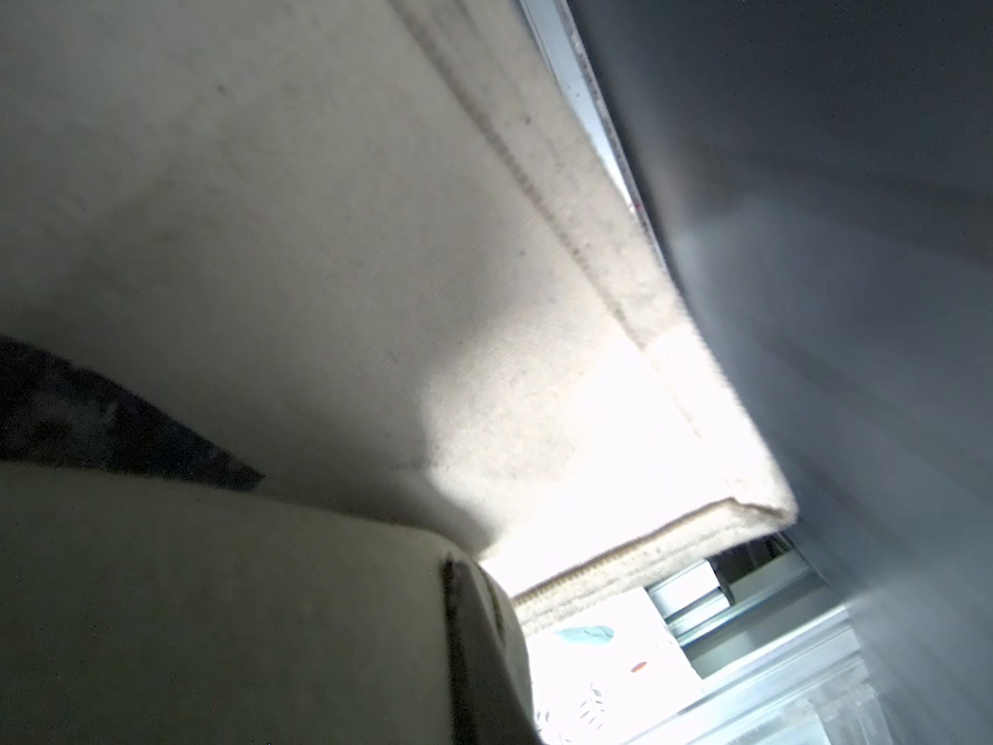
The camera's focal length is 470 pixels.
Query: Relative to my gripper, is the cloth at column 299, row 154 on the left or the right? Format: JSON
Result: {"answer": "left"}
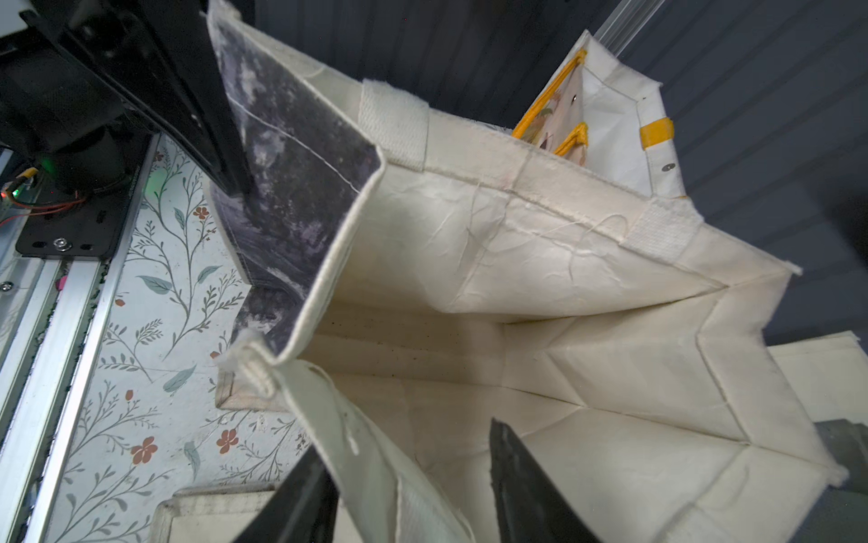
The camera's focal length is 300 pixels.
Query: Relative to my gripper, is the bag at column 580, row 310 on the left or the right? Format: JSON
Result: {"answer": "right"}
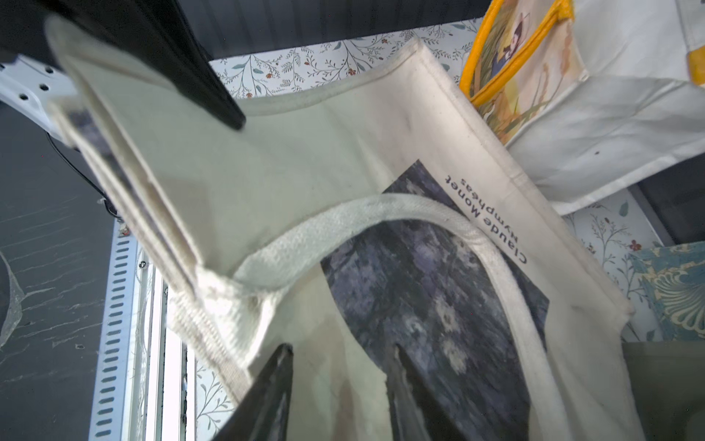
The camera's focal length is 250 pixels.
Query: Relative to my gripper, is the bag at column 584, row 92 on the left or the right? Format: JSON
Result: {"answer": "right"}
